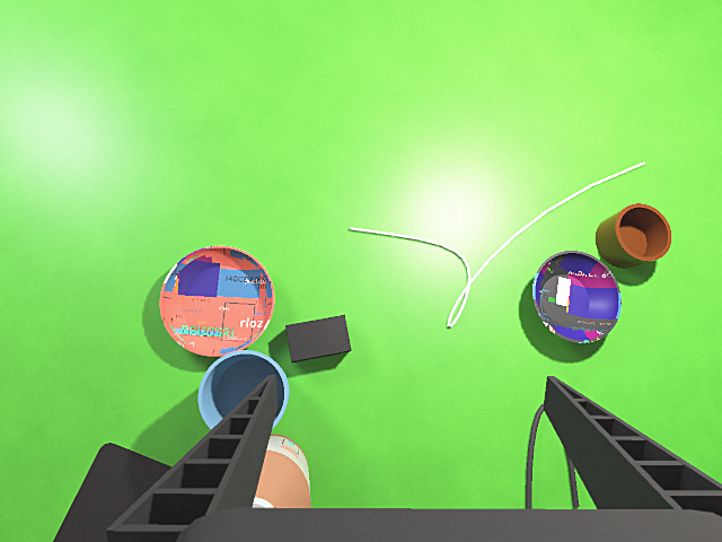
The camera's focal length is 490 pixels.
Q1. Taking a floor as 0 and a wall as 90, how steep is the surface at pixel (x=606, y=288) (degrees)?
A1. 54°

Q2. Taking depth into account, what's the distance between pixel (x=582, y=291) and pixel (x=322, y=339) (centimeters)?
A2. 26cm

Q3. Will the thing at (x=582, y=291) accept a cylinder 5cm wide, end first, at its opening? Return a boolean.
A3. true

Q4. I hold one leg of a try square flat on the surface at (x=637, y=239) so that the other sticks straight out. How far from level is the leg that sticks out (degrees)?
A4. 90°

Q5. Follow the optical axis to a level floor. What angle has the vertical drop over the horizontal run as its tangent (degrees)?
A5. 76°

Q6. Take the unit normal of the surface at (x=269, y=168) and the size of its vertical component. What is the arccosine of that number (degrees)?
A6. 0°

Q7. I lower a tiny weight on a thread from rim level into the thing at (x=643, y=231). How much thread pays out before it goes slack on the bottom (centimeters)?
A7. 3cm

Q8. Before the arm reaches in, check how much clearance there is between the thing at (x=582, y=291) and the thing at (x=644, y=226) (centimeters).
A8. 2cm

